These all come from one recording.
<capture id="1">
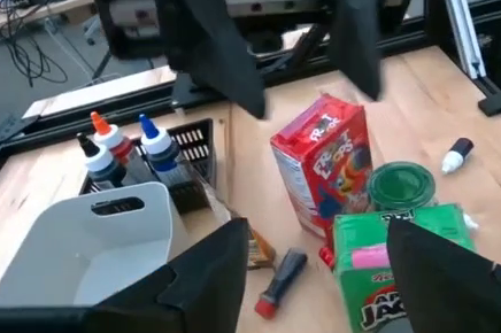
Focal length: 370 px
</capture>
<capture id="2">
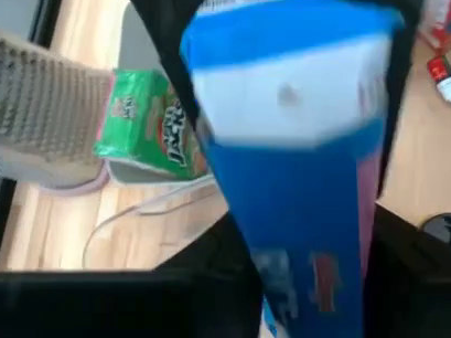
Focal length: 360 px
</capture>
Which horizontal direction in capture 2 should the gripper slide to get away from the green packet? right
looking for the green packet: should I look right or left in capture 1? right
